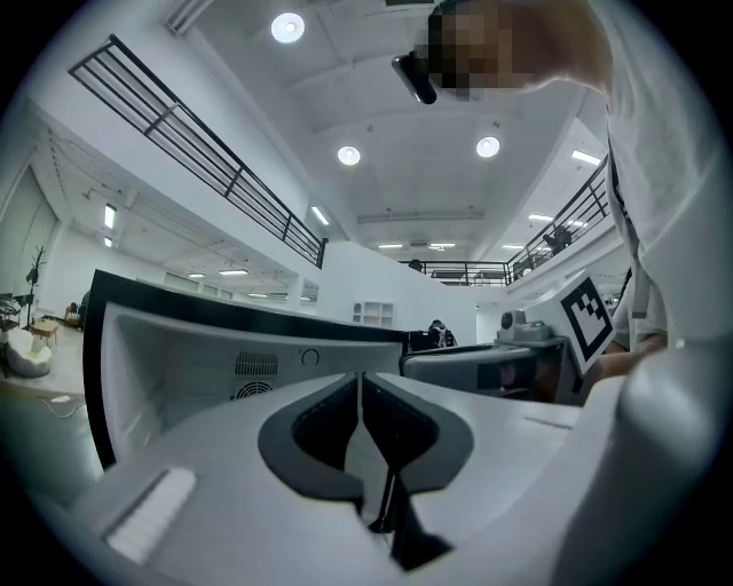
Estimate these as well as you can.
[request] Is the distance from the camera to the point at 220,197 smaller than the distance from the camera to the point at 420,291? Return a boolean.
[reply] true
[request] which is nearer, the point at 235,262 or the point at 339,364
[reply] the point at 339,364
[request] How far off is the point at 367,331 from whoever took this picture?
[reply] 0.25 m
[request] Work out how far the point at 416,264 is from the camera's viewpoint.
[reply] 6.04 m
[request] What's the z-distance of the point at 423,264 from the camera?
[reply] 6.46 m
